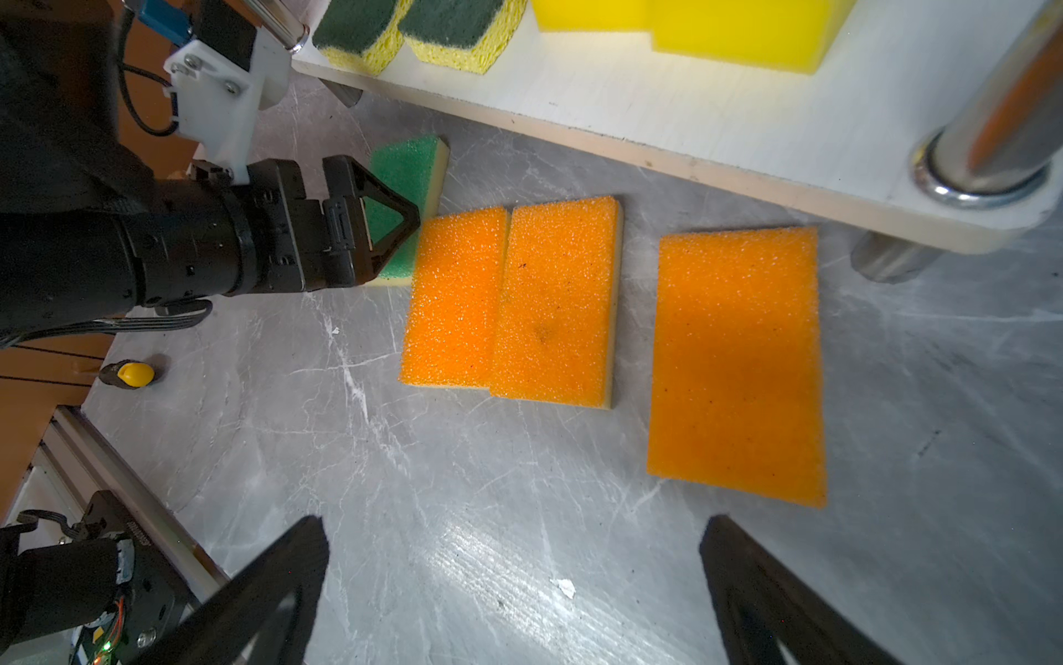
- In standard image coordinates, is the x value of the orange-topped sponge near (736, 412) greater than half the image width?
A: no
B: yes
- B
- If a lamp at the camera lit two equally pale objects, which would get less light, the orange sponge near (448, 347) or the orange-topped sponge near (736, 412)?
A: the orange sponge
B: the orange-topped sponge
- A
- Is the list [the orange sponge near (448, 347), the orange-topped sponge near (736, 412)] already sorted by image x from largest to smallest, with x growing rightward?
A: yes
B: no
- B
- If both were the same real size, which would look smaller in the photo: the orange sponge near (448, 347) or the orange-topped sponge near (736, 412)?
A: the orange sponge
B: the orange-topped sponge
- A
